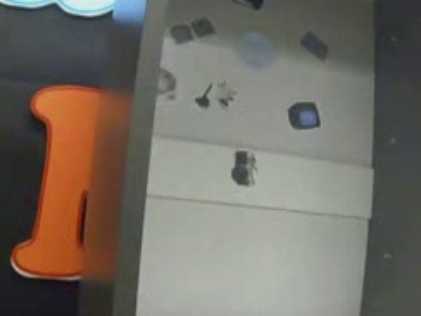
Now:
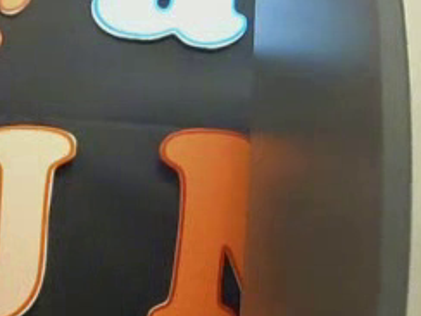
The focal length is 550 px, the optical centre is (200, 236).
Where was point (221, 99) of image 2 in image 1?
[90, 60]
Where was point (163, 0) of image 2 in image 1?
out of view
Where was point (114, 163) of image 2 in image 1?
out of view
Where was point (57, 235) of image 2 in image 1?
out of view
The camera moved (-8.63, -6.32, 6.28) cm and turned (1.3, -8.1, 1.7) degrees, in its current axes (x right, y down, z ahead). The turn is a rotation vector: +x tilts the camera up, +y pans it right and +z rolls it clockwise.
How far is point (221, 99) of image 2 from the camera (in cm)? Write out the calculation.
Same point in image 1: (90, 60)
Lens distortion: too large to triangulate
Estimated depth ~ 72.2 cm
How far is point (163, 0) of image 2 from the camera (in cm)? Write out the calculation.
Same point in image 1: out of view, so can't triangulate
Estimated depth ~ 74.0 cm
